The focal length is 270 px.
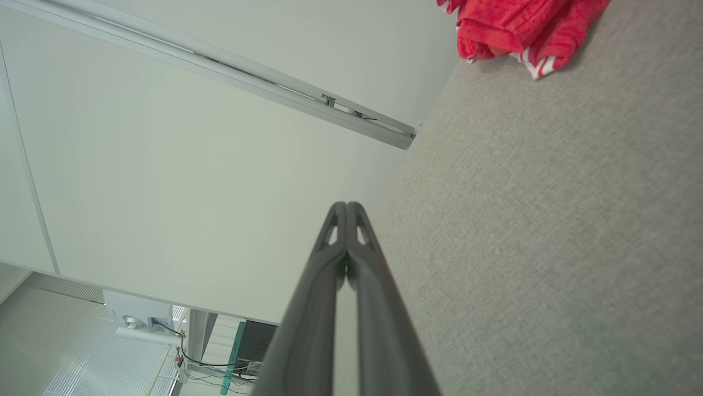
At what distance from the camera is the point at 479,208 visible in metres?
0.22

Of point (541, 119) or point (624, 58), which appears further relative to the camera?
point (541, 119)

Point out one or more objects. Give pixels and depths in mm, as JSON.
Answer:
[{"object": "smooth pale wall panel", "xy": [165, 181], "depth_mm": 773}]

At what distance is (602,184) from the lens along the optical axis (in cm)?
14.0

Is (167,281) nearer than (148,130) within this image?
No

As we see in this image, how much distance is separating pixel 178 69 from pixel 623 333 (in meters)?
0.80

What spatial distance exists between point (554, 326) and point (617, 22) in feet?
0.61

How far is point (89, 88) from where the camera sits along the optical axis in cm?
62.0

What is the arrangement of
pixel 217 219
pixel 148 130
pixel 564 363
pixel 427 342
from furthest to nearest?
pixel 217 219 → pixel 148 130 → pixel 427 342 → pixel 564 363

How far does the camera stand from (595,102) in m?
0.15

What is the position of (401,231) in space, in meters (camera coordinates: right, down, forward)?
(0.063, 0.045, 0.332)

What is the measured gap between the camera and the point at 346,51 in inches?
23.90

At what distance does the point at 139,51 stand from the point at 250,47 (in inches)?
9.91

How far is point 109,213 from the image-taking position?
82.7 cm

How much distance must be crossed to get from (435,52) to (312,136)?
0.36 meters

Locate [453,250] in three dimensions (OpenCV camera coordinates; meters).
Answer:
(0.089, 0.047, 0.231)

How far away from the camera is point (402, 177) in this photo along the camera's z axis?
0.40 m

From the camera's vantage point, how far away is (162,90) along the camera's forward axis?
631 millimetres
